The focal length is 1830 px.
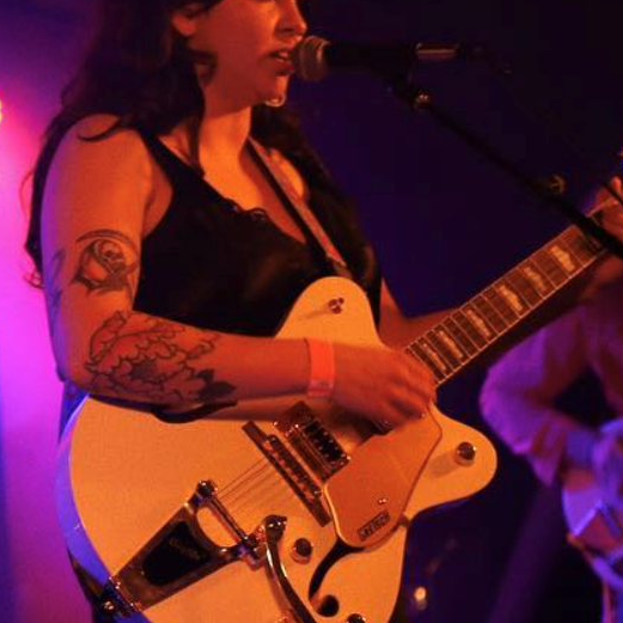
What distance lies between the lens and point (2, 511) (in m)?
6.68

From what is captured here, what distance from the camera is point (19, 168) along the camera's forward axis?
24.2ft

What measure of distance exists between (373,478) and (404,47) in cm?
68

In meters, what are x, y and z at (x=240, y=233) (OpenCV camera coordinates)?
(-0.11, -0.12, 2.93)

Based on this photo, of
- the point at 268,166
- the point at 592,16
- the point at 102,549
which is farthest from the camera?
the point at 592,16

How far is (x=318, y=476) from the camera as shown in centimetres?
285

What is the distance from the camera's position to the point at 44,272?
2.85 meters

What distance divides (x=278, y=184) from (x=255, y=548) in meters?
0.71

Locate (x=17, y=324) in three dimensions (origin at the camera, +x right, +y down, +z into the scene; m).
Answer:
(-1.21, 0.05, 7.49)

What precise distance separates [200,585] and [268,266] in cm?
54

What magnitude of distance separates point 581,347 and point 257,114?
1730mm

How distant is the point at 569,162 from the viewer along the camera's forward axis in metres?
6.57

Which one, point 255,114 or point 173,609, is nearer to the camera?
point 173,609

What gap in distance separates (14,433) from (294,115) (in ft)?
14.1

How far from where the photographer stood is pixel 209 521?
8.97 feet

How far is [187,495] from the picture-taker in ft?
9.00

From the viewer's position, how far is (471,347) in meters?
3.18

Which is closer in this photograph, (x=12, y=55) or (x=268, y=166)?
(x=268, y=166)

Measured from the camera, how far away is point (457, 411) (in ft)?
23.1

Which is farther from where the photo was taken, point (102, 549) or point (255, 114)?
point (255, 114)

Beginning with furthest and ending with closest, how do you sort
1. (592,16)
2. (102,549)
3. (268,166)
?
(592,16), (268,166), (102,549)

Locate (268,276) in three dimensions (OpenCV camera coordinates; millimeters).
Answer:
(-69, -55, 2915)

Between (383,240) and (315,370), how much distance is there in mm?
4225
